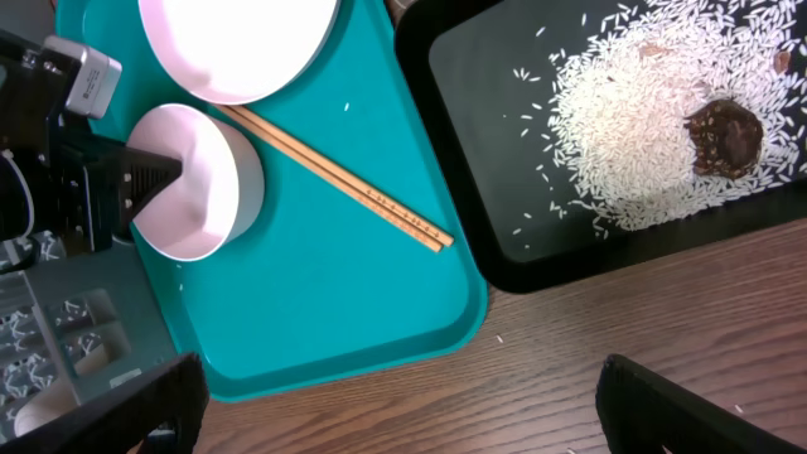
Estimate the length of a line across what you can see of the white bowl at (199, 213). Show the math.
Physical size ≈ 11.7 cm
Opposite edges: (191, 108), (203, 257)
Size in pixels = √((203 − 191)² + (257 − 108)²) = 149 px
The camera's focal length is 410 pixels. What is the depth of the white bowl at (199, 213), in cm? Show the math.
Depth = focal length × physical size / size in pixels = 410 × 11.7 / 149 = 32.2 cm
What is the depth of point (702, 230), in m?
0.236
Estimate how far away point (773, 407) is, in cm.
24.4
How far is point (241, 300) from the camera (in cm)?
37.0
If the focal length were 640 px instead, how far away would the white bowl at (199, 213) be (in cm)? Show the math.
Depth = focal length × physical size / size in pixels = 640 × 11.7 / 149 = 50.3 cm
